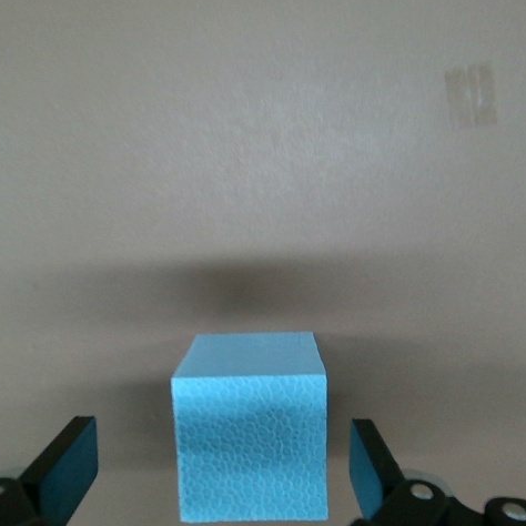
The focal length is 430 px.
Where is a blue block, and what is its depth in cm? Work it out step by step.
Position in the image: (250, 392)
Endpoints: (175, 428), (325, 425)
Size in the image = sqrt((325 - 175)^2 + (428 - 425)^2) = 150 px
True size ≈ 5.8 cm
Distance from the camera = focal length * true size / size in the image = 430 * 5.8 / 150 = 16.6 cm
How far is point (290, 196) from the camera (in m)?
0.218
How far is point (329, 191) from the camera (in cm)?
21.7
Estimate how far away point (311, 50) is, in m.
0.210
